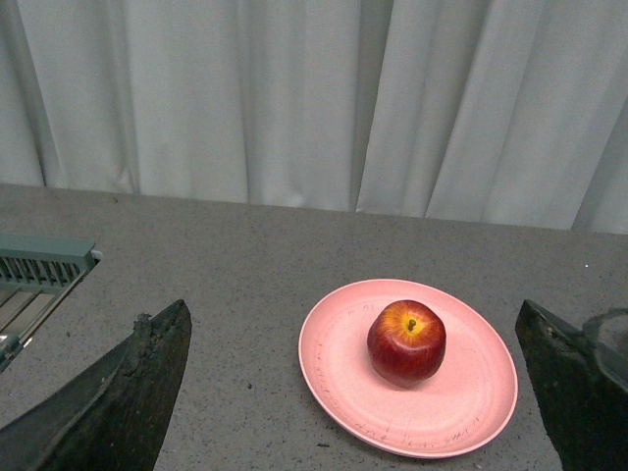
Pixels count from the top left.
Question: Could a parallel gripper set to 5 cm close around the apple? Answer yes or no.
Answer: no

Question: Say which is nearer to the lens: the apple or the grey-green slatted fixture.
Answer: the apple

